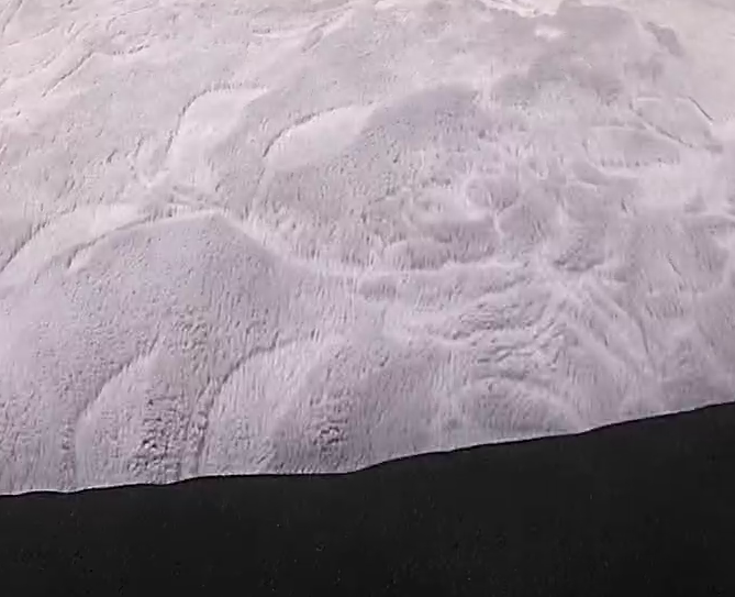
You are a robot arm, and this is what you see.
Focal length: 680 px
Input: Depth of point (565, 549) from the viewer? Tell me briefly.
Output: 91mm.
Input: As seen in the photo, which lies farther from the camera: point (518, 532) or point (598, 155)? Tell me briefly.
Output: Probably point (598, 155).
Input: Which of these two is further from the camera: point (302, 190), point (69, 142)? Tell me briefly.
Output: Probably point (69, 142).
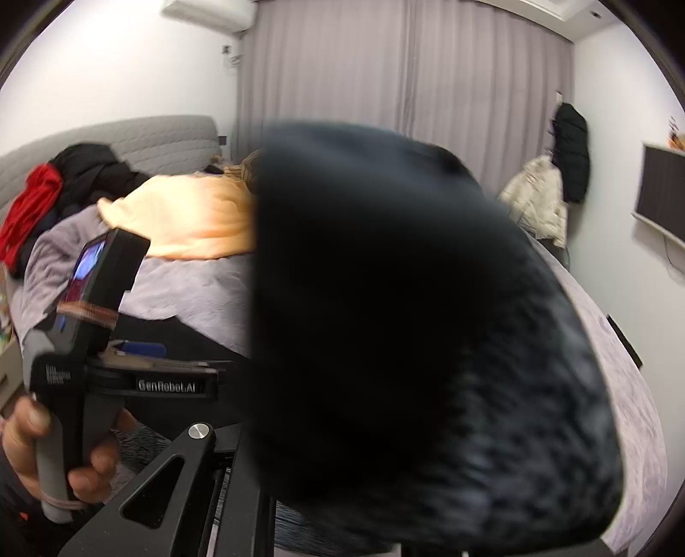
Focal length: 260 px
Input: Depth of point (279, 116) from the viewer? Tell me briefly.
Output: 1729mm.
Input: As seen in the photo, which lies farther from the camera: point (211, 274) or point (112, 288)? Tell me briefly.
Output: Probably point (211, 274).
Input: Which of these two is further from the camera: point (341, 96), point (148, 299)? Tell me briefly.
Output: Probably point (341, 96).
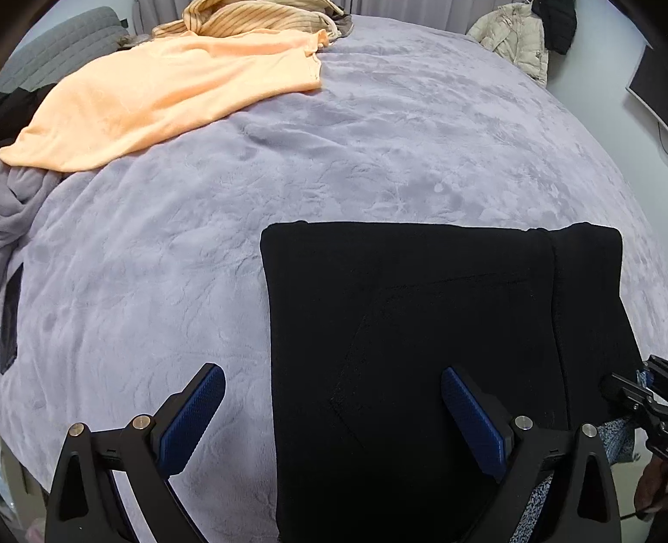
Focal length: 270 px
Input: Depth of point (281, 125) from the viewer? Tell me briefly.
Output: 272mm.
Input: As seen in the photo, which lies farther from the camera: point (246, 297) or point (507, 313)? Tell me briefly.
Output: Probably point (246, 297).
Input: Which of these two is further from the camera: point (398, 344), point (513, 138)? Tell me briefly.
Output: Probably point (513, 138).
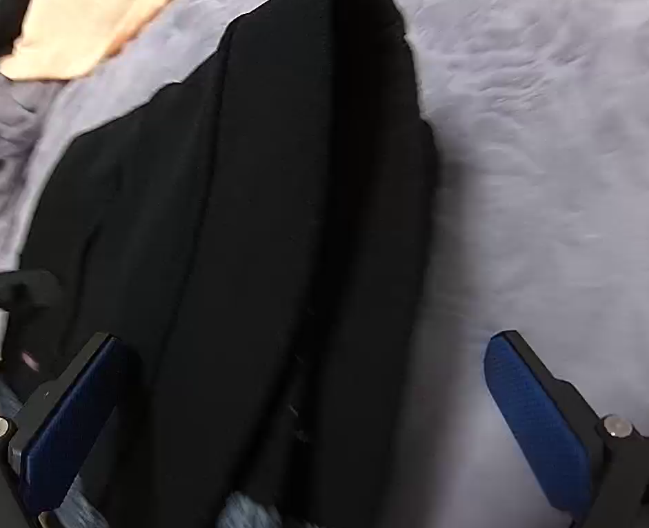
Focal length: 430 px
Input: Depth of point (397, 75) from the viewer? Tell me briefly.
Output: 88mm.
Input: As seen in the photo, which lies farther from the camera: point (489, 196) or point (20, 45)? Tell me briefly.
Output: Probably point (20, 45).
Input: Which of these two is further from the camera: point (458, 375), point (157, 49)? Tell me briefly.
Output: Probably point (157, 49).
